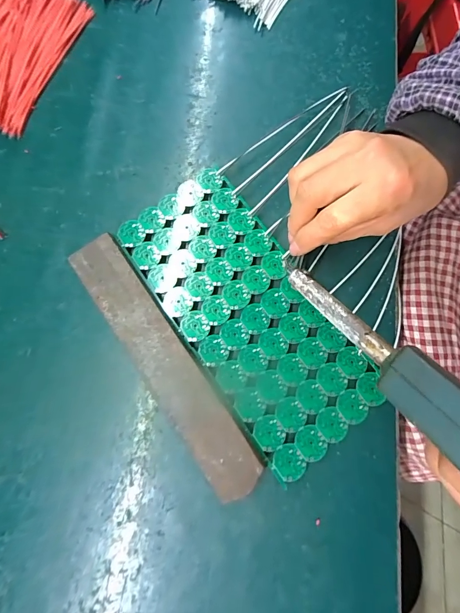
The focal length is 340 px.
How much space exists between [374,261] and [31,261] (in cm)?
27.0

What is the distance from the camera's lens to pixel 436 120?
0.685 feet

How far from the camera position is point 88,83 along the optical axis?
29.4 cm

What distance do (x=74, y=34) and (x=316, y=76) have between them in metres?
0.235

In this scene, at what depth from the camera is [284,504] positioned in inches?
10.22

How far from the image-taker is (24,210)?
11.60 inches

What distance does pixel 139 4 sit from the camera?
29.3 cm

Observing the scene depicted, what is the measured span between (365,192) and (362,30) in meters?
0.213

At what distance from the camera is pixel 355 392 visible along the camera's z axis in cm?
25.0

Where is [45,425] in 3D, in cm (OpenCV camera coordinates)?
(-12.3, 7.3, 28.0)

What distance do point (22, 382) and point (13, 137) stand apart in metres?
0.200

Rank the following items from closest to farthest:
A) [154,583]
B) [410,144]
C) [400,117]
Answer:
[410,144], [400,117], [154,583]

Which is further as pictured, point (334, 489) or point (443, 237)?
point (443, 237)

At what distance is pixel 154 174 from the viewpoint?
0.282m

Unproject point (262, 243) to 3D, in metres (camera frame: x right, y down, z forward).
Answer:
(0.027, -0.052, 0.260)

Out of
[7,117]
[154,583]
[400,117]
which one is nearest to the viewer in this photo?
[400,117]

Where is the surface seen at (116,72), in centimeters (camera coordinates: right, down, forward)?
(-10.5, -21.9, 29.2)

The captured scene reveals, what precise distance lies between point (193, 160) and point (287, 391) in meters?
0.198

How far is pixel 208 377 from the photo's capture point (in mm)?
257

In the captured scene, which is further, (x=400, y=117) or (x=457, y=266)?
(x=457, y=266)

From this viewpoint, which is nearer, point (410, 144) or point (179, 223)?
point (410, 144)

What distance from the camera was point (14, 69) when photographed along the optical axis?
0.958 ft

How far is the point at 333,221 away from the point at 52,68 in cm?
29.9
